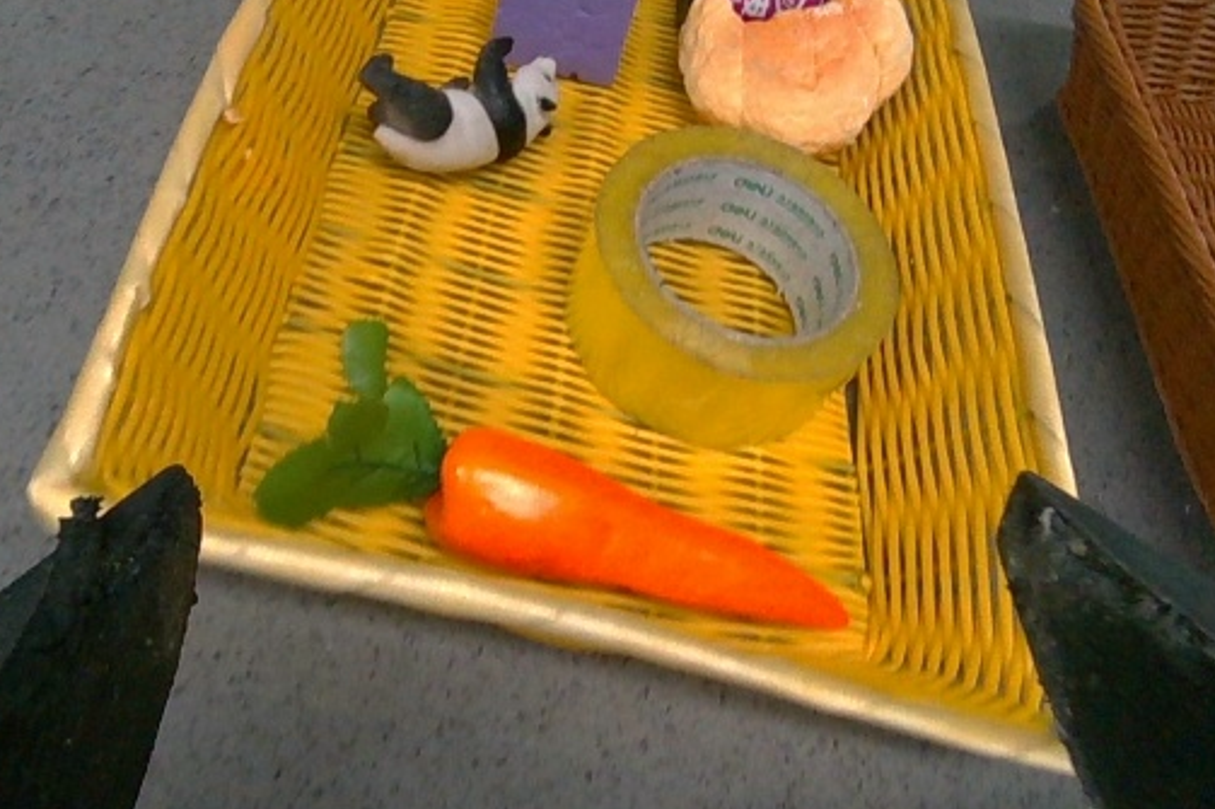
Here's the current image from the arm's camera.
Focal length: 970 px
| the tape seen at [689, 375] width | 99 millimetres. |
